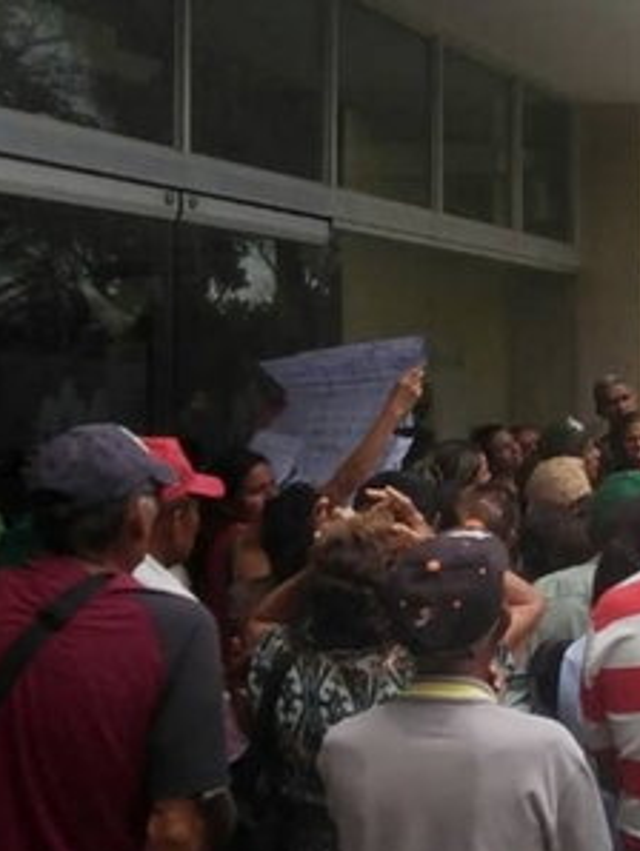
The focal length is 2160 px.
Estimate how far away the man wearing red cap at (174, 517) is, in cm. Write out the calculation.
Edge pixels: (174, 436), (164, 591)
True size ≈ 33.6 cm
Size in pixels = √((174 - 164)² + (591 - 436)²) = 155 px
Depth = focal length · true size / size in pixels = 2160 · 33.6 / 155 = 468.2 cm
